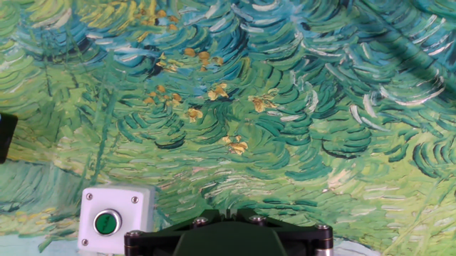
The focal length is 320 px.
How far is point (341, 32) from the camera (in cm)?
46.9
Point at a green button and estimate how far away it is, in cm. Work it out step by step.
Position in the image: (107, 223)
Endpoints: (101, 214), (110, 233)
Size in pixels = √((110 - 101)² + (233 - 214)²) = 21 px
True size ≈ 2.4 cm
Distance from the camera = focal length × true size / size in pixels = 320 × 2.4 / 21 = 36.6 cm
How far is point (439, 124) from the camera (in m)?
0.47
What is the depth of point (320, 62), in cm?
46.7
